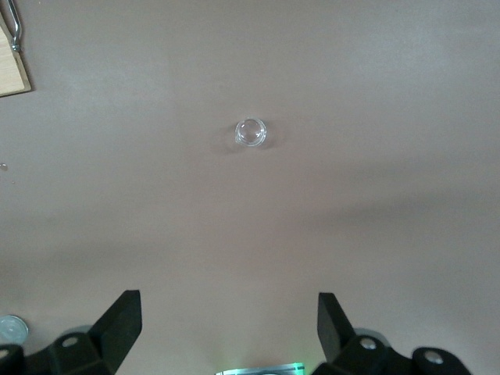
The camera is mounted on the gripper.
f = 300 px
Would a 4 centimeters slot accommodate the cup widthwise? Answer yes or no.
No.
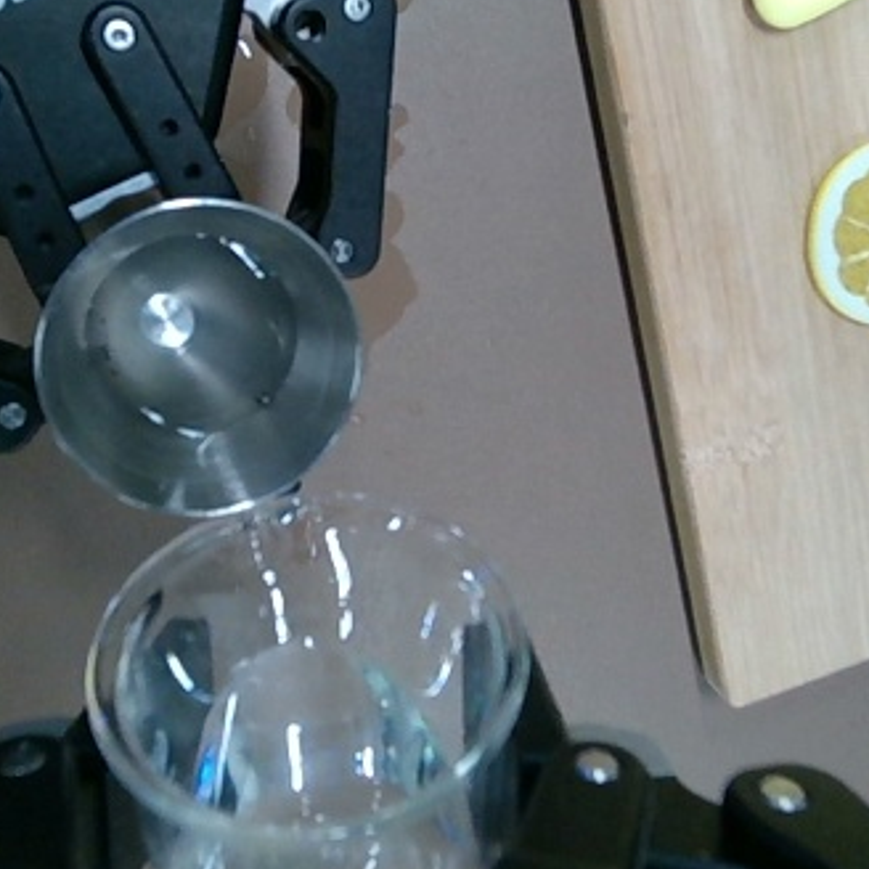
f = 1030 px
Would a 6 centimeters slot accommodate the jigger widthwise? Answer yes or no.
Yes.
